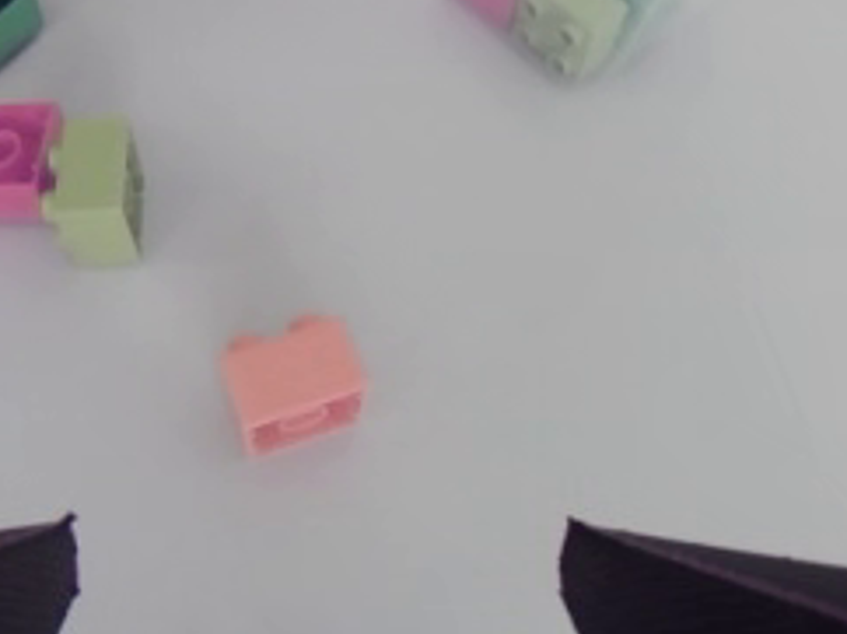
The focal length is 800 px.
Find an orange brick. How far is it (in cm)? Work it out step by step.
Location: (295, 394)
Edges: (232, 402), (359, 362)
Apparent span = sqrt((359 - 232)^2 + (402 - 362)^2) = 133 px
Actual span ≈ 3.2 cm
Distance = focal length * actual span / apparent span = 800 * 3.2 / 133 = 19.2 cm
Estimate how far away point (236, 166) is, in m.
0.243
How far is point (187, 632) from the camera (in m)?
0.190
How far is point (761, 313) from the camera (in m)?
0.233
